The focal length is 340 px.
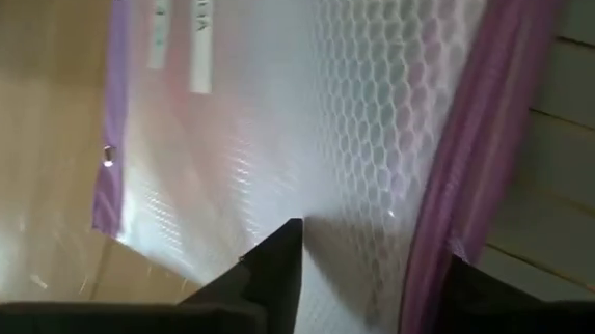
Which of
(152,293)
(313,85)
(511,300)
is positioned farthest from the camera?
(152,293)

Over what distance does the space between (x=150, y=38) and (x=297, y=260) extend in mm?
176

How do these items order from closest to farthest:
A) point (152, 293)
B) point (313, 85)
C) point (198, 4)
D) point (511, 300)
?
point (511, 300) < point (313, 85) < point (198, 4) < point (152, 293)

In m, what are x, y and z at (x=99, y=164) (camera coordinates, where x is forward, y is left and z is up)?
(0.244, 0.142, 0.002)

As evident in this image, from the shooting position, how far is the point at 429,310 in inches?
2.75

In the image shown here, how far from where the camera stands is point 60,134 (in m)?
0.254

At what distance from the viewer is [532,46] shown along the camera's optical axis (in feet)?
0.476

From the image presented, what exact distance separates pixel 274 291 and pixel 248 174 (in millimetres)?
113

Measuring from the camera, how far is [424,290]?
0.235 ft

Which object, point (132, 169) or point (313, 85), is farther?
point (132, 169)

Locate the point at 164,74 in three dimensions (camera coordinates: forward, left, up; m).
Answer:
(0.201, 0.078, 0.055)

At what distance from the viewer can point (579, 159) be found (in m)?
0.145

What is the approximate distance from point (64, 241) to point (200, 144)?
16.1 centimetres

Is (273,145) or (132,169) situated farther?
(132,169)

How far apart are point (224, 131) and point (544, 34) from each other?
157 mm

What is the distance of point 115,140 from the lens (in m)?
0.231

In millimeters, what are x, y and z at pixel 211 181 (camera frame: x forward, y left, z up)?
(191, 49, -8)

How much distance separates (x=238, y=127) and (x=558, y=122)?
15.0cm

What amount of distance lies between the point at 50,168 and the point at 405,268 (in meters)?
0.283

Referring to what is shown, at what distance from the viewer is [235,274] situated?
2.63 inches

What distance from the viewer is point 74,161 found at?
0.252m

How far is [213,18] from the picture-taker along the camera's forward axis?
178mm

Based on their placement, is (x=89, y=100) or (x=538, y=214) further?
(x=89, y=100)
